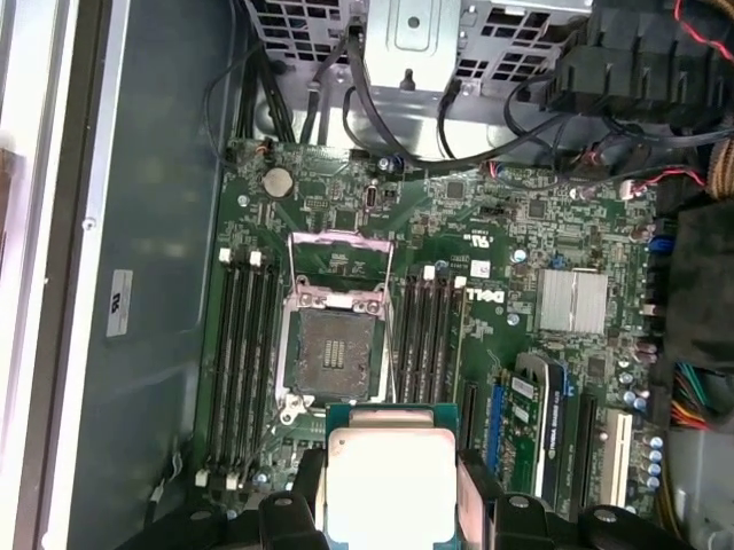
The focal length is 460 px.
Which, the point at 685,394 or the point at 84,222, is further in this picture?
the point at 685,394

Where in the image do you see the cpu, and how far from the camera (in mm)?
[390, 474], 148 mm

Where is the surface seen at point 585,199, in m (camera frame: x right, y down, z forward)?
(0.155, -0.057, 0.319)

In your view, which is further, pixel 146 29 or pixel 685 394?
pixel 685 394

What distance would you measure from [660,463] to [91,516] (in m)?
0.34

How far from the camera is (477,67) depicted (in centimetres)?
31.0

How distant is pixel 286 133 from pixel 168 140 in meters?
0.12

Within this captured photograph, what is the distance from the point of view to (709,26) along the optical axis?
242mm

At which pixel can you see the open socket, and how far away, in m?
[334, 354], 0.312 m

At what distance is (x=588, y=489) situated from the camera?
30.7 centimetres

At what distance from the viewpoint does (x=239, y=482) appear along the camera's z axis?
29.8 centimetres

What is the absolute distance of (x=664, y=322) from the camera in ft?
1.01

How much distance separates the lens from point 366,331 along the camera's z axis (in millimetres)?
312

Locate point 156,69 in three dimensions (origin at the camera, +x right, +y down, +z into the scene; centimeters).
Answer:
(-9.3, -9.5, 20.1)

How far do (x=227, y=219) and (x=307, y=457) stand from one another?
21.4 centimetres

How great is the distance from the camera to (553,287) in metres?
0.31

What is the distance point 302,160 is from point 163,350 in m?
0.15

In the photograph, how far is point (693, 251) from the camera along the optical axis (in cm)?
27.3

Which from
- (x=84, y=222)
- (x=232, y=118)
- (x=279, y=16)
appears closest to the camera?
(x=84, y=222)
